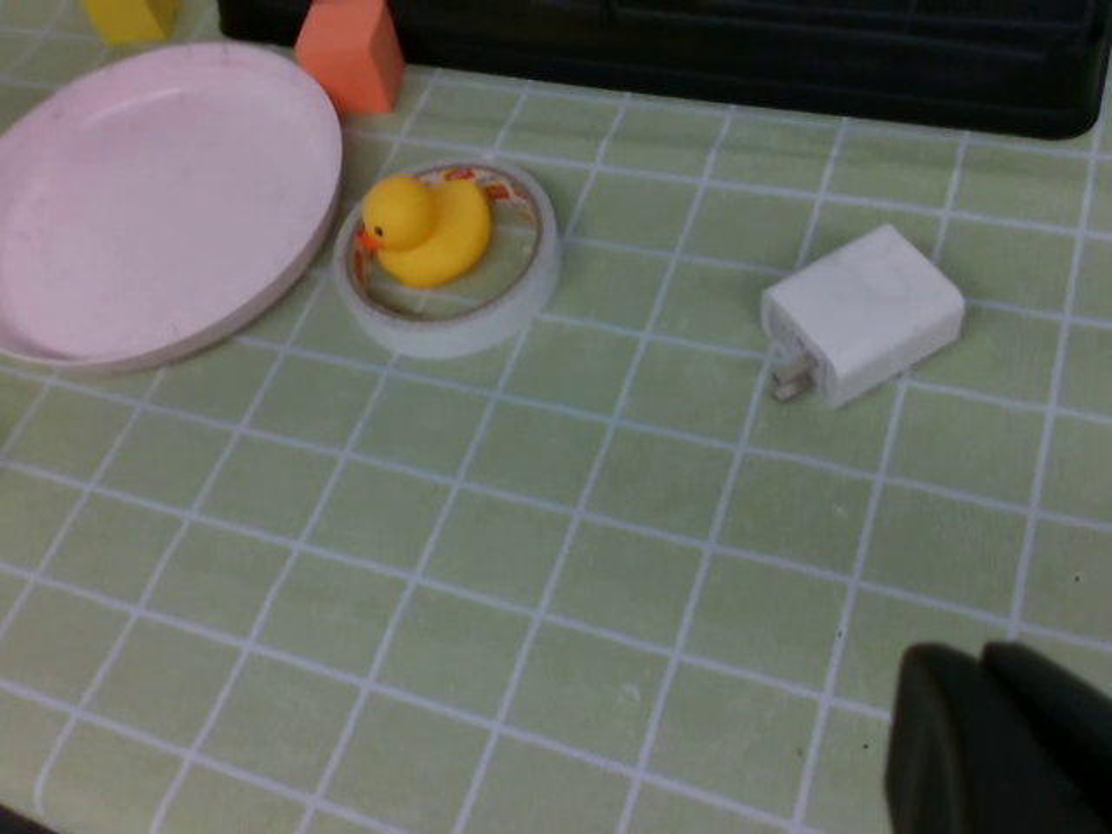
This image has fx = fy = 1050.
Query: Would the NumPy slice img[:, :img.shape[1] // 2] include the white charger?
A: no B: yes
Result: A
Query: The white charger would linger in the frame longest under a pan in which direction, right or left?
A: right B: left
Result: A
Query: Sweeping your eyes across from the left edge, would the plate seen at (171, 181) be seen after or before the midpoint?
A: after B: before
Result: B
